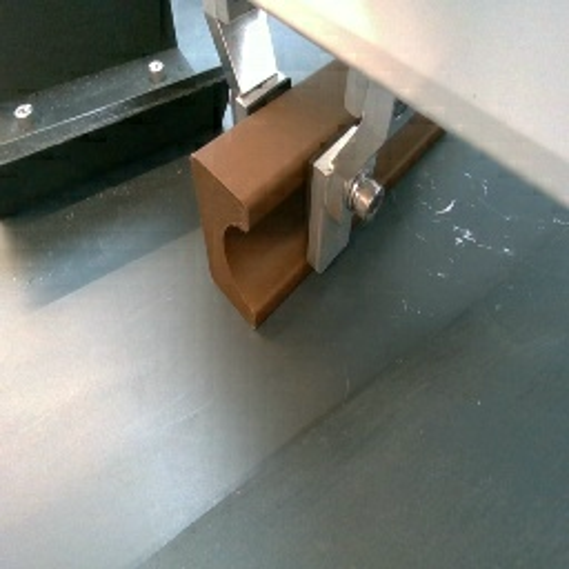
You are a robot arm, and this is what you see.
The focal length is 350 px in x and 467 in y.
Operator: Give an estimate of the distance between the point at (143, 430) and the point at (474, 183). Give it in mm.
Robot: Approximately 174 millimeters.
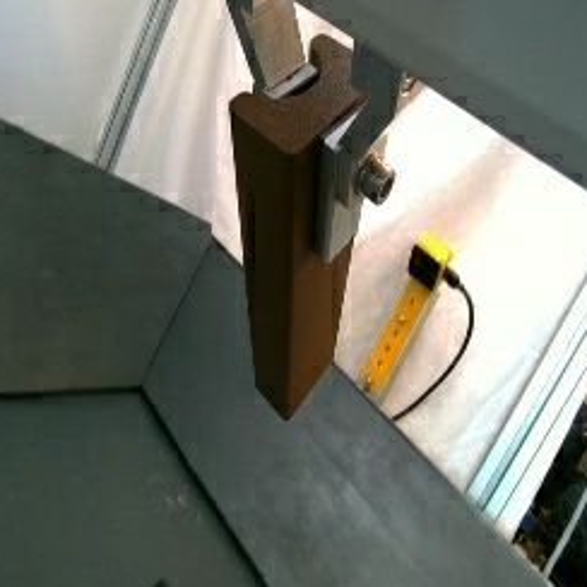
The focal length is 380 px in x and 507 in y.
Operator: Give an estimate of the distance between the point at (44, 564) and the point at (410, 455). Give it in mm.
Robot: Approximately 363 millimeters.
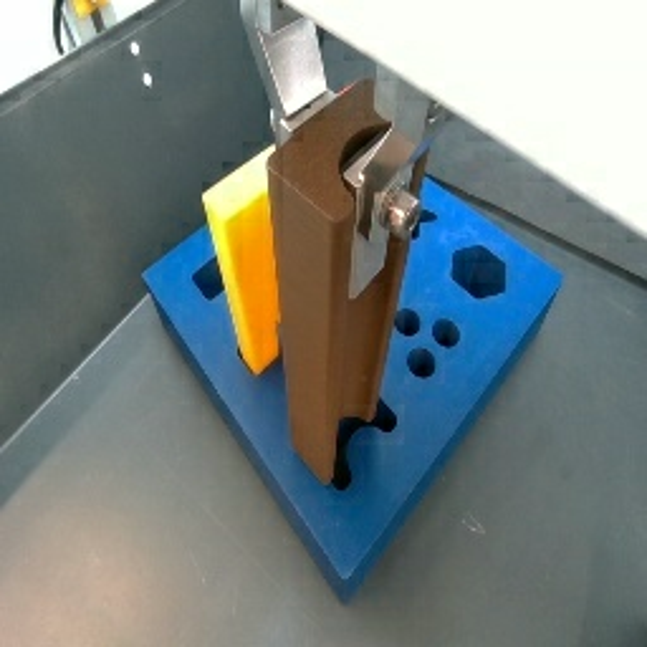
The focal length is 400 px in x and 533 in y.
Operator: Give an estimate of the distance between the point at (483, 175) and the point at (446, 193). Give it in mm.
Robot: Approximately 86 millimeters.
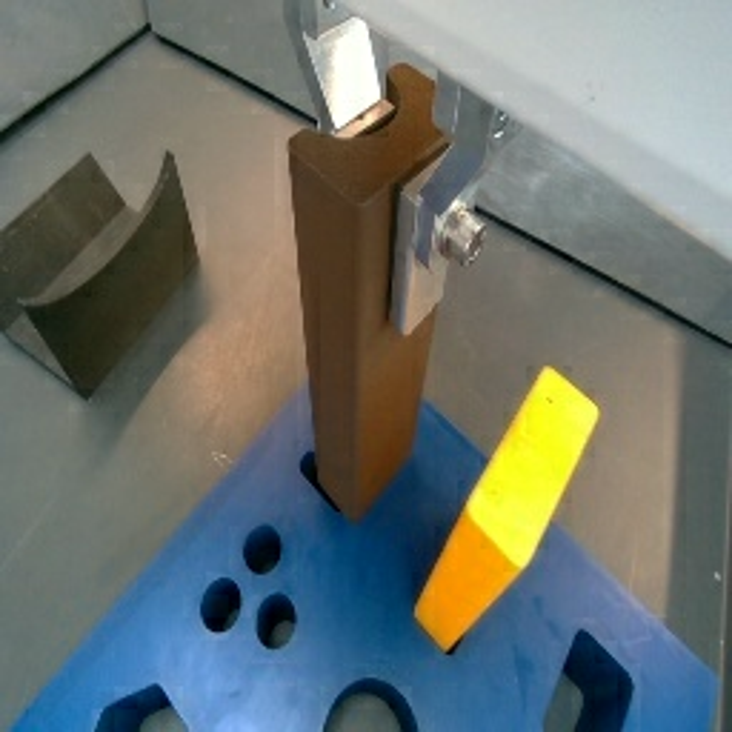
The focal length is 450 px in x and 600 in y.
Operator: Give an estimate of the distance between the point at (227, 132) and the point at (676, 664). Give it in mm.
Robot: Approximately 454 millimeters.
